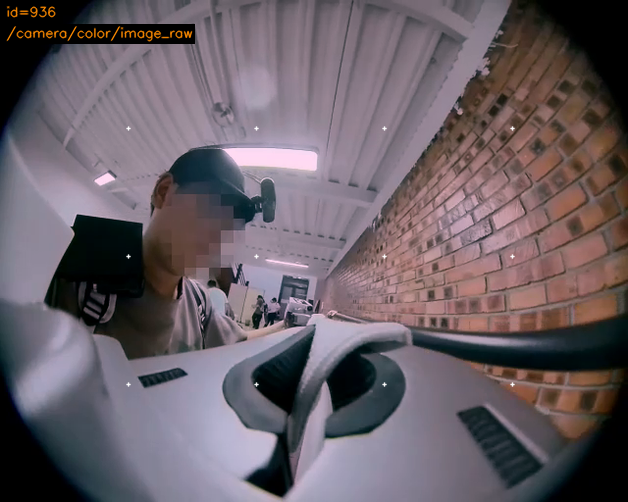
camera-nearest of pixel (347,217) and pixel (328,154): pixel (328,154)
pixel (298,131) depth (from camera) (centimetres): 110
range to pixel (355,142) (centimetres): 113
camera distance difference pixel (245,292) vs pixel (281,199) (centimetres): 386
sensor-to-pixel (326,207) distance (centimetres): 209
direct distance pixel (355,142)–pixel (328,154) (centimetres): 29
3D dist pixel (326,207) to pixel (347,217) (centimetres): 38
